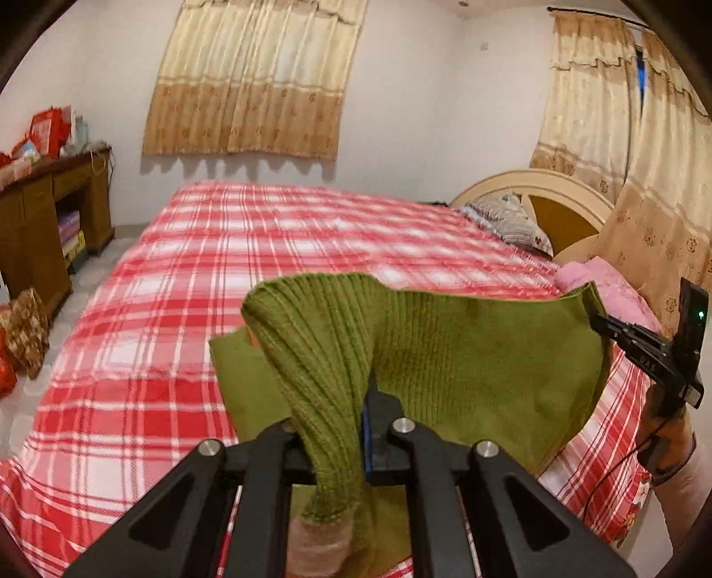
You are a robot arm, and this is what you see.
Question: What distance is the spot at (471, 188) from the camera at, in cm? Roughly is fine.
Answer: About 175 cm.

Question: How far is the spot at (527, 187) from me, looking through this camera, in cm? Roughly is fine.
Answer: About 132 cm.

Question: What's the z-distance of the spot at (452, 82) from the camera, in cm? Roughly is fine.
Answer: About 170 cm.

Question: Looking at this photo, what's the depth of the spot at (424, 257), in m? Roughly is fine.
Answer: About 0.72 m.

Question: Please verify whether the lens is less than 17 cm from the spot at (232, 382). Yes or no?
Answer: No.

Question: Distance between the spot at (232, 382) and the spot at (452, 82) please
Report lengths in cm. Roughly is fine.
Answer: About 274 cm.

